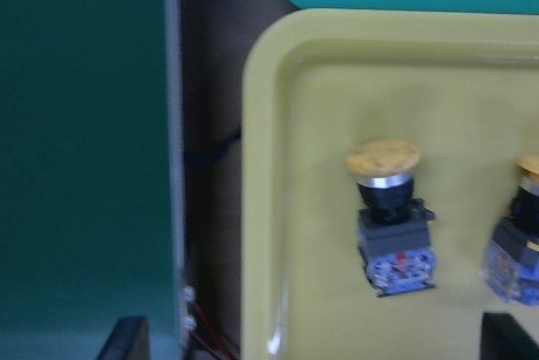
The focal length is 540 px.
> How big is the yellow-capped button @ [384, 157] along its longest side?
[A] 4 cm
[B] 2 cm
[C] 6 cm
A
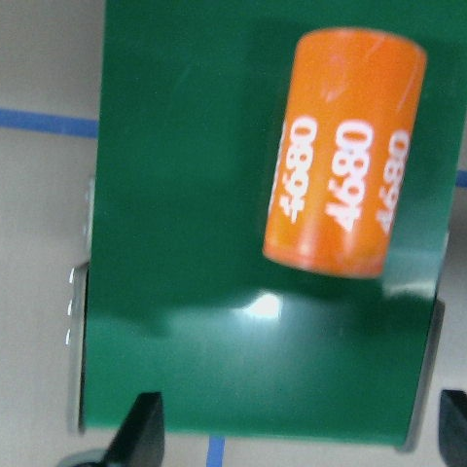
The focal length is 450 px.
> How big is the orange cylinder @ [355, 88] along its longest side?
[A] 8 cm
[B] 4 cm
A
